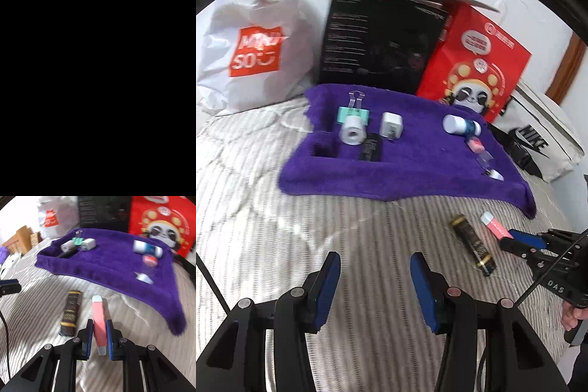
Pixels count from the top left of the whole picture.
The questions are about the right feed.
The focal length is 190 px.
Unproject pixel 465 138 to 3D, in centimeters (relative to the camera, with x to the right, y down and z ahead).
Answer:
(14.2, -11.2, 32.4)

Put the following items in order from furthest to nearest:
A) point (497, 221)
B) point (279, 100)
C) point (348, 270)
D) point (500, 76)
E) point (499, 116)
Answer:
point (499, 116) > point (500, 76) > point (279, 100) > point (497, 221) > point (348, 270)

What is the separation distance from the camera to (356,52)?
0.854 feet

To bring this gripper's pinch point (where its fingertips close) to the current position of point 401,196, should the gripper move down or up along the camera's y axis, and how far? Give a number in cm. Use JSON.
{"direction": "up", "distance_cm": 4.3}

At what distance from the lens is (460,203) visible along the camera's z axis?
0.23 meters

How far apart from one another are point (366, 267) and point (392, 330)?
0.198 ft

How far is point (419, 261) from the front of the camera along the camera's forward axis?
0.341 feet

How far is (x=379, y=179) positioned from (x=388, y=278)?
0.09 metres

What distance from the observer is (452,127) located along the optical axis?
0.32 meters

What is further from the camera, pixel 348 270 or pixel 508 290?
pixel 508 290

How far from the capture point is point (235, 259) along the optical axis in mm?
112

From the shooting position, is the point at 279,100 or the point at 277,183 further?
the point at 279,100

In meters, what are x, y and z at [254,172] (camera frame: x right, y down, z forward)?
(-0.159, -0.031, 0.171)

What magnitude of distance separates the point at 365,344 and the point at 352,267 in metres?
0.07

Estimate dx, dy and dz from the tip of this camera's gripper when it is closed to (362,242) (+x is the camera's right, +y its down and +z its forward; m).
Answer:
(-0.014, -0.002, 0.036)

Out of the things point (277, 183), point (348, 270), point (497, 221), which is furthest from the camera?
point (497, 221)

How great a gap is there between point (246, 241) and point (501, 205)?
1.112ft

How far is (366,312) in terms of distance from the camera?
4.99 inches

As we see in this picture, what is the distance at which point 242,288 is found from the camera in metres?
0.10

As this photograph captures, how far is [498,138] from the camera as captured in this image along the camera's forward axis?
1.383 ft

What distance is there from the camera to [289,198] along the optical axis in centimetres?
16.6

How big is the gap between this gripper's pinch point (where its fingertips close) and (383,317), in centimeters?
5.5

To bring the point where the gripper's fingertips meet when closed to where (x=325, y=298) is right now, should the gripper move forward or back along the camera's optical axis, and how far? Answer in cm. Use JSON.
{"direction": "back", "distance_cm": 5.3}

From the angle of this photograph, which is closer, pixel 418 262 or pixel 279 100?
pixel 418 262

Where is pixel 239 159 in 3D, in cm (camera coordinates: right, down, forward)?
(-19.2, -5.1, 17.4)

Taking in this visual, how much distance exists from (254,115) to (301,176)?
0.20m

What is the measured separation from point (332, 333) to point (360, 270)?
0.196 feet
